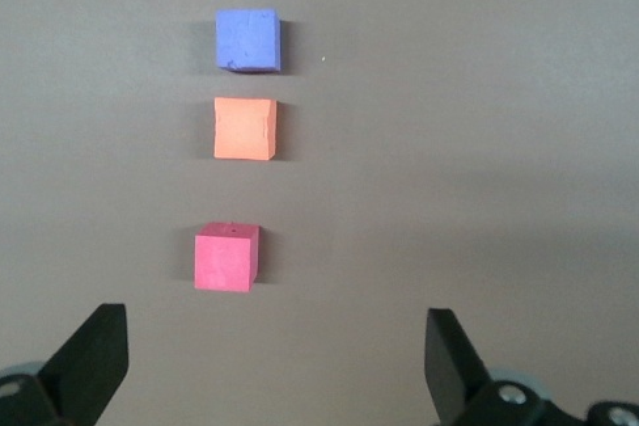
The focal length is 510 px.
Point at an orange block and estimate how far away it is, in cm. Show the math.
Location: (245, 122)
Edge pixels: (244, 159), (246, 98)
Size in the image = sqrt((246 - 244)^2 + (159 - 98)^2) = 61 px
True size: about 6.3 cm
Distance from the camera = focal length * true size / size in the image = 510 * 6.3 / 61 = 52.7 cm
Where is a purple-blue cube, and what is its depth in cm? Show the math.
Location: (248, 33)
Edge pixels: (216, 40), (279, 40)
Size in the image = 279 - 216 = 63 px
True size: about 6.5 cm
Distance from the camera = focal length * true size / size in the image = 510 * 6.5 / 63 = 52.6 cm
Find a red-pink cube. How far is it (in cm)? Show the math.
Location: (224, 244)
Edge pixels: (196, 255), (257, 258)
Size in the image = sqrt((257 - 196)^2 + (258 - 255)^2) = 61 px
True size: about 6.6 cm
Distance from the camera = focal length * true size / size in the image = 510 * 6.6 / 61 = 55.2 cm
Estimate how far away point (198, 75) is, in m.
0.588
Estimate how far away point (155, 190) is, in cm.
60.1
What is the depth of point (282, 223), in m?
0.598
